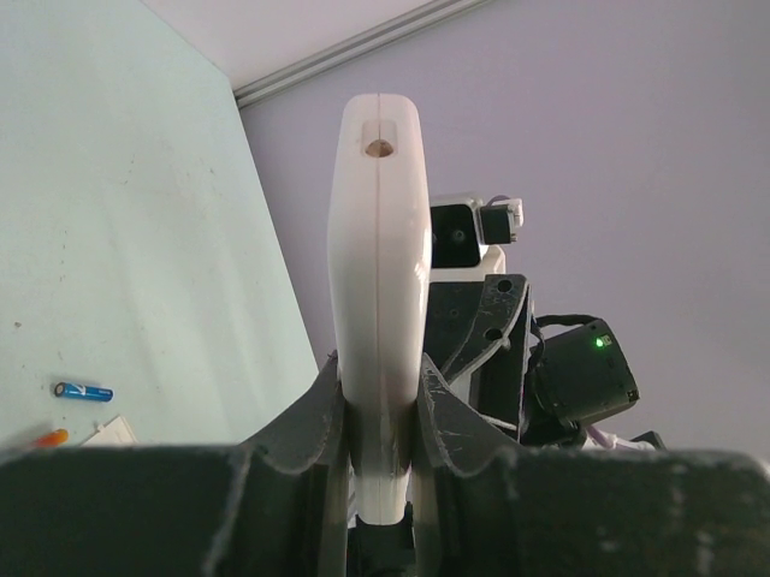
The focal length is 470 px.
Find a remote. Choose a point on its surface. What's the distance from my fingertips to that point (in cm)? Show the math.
Where the fingertips would meet: pixel (383, 348), depth ~ 14.9 cm
Remote: pixel (379, 241), depth ~ 7.8 cm
Forward = object depth - fingertip depth = 7.8 - 14.9 = -7.1 cm
Right of the fingertips ~ 0.0 cm
Down from the fingertips ~ -2.6 cm
Total distance = sqrt(forward**2 + right**2 + down**2) = sqrt((-7.1)**2 + 0.0**2 + (-2.6)**2) = 7.6 cm
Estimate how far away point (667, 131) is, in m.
0.773
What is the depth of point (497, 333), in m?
0.228
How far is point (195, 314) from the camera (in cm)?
53.7
